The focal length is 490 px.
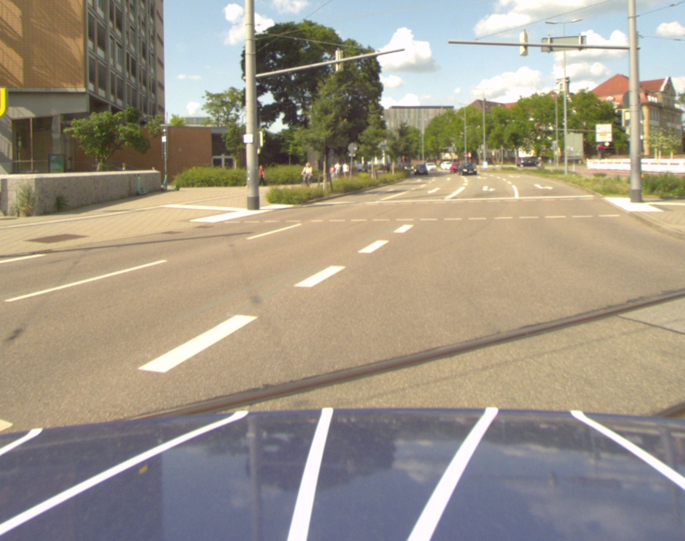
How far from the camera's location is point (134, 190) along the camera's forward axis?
25.4 m

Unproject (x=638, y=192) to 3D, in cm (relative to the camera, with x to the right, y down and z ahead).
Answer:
(992, -265, 1643)

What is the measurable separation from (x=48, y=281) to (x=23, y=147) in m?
42.1

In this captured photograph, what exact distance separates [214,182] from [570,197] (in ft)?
81.7

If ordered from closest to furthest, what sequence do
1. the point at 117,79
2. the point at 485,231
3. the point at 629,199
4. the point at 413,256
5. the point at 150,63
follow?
1. the point at 413,256
2. the point at 485,231
3. the point at 629,199
4. the point at 117,79
5. the point at 150,63

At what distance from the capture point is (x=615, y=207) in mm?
16091

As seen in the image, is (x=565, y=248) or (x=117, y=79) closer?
(x=565, y=248)

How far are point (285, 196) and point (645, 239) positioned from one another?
591 inches

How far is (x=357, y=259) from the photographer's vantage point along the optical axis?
928cm

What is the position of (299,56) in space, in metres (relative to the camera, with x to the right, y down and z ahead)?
(-5.27, -25.81, 54.99)

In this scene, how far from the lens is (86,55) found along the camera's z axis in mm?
34600

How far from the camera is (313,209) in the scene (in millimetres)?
20162

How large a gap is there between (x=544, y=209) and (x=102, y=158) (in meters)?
36.8

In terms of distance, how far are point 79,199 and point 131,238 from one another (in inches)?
320

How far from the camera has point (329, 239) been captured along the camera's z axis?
11.9m

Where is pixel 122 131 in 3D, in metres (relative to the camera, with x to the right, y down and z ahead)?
(-16.64, -10.40, 34.85)

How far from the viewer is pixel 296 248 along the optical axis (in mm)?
10856

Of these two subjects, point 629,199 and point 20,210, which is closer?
point 20,210

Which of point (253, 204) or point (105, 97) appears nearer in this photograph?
point (253, 204)

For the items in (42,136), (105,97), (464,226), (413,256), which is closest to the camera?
(413,256)

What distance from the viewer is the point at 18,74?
33.8 meters

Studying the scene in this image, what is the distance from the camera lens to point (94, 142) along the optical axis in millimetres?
33972

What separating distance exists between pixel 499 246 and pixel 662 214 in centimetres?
723
